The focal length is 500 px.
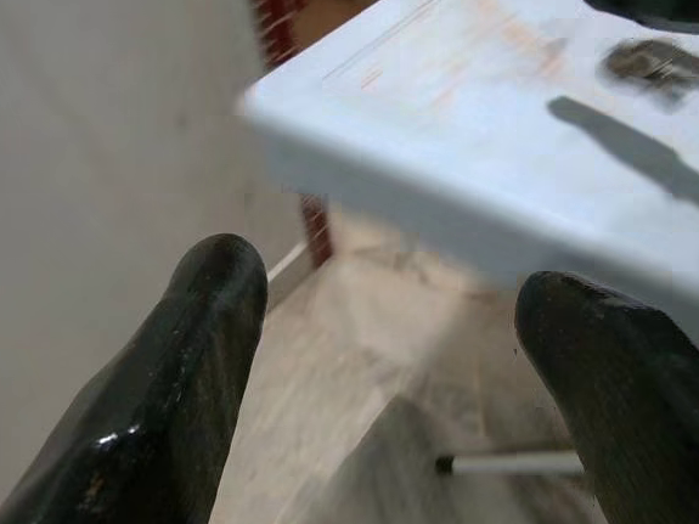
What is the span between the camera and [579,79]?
23.5 centimetres

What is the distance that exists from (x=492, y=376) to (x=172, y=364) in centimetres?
90.0

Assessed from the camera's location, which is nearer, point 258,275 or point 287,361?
point 258,275

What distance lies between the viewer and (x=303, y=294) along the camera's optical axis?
103.9cm

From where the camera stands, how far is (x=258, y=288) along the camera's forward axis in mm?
97

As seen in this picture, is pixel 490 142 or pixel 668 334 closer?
pixel 668 334

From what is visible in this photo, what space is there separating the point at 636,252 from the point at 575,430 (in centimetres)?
10.8

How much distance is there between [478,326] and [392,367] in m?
0.190

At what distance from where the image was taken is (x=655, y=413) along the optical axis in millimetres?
61

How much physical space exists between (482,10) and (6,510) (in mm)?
324

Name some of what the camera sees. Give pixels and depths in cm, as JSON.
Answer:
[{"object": "keys", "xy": [659, 67], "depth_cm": 23.5}]

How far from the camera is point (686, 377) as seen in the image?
0.060 meters

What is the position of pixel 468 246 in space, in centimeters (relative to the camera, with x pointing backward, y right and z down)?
(-20.7, 5.1, -0.7)

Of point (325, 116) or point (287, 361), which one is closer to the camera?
point (325, 116)

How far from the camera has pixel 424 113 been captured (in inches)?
8.91

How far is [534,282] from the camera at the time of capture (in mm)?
101

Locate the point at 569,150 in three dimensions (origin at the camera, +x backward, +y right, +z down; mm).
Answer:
(-201, 93, -47)

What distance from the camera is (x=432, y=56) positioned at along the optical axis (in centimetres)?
26.0
